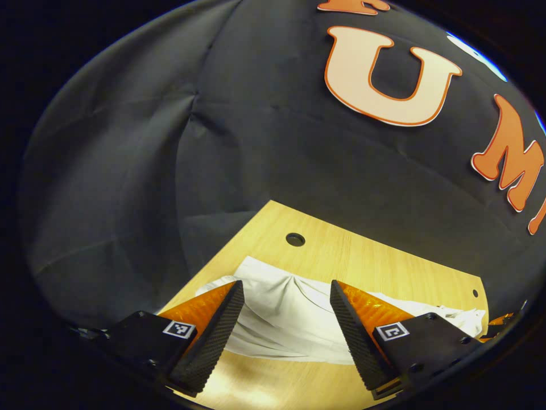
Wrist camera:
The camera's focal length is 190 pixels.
How distant is the trousers seen at [288, 319] from the booth wall seen at [266, 142]? In cm, please. No need to be exact. Digits only.
48
How big is the depth gap between the booth wall seen at [266, 142] and the trousers seen at [288, 319]? In cm, please. No need to be exact. Digits only.
20
Could you estimate how far pixel [239, 109] is from the camera? In cm, please. No need to be exact. Digits only.
40
Compare the depth of pixel [391, 274] and pixel [404, 165]. Which is farther?
pixel [391, 274]
what's the gap in depth from pixel [330, 77] to pixel [180, 198]
In cm, please. No need to be exact. Digits only.
21
What depth does the camera see pixel [321, 305] at? In cm, please. No need to be exact. Digits only.
31
How far apart are pixel [321, 305] and pixel [180, 198] in real space, point to point? In cm, please. No need to be exact. Digits only.
50
What's the depth of pixel [302, 88] in this frame? In cm, please. No need to be exact. Digits only.
35
